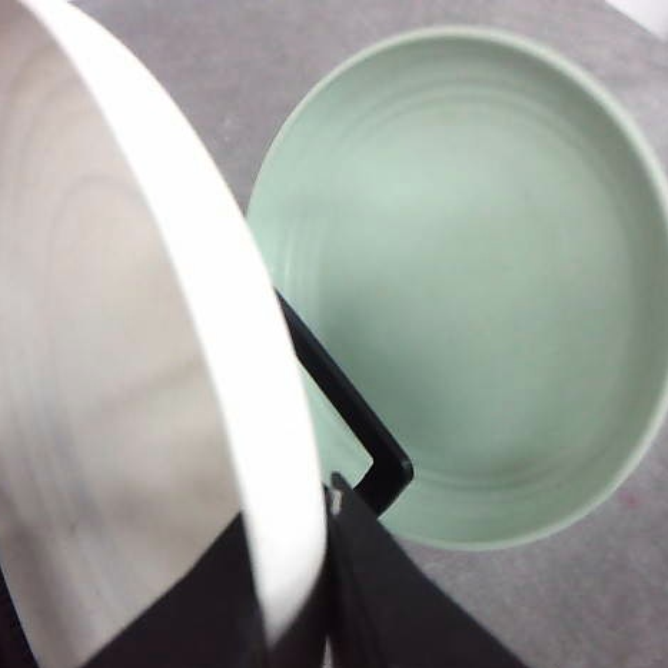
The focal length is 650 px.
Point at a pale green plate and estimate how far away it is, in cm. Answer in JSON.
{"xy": [464, 218], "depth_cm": 26.4}
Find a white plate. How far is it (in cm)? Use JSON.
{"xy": [130, 401], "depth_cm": 16.9}
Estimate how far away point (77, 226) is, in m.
0.16
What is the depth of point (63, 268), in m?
0.18
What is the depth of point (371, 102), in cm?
27.0
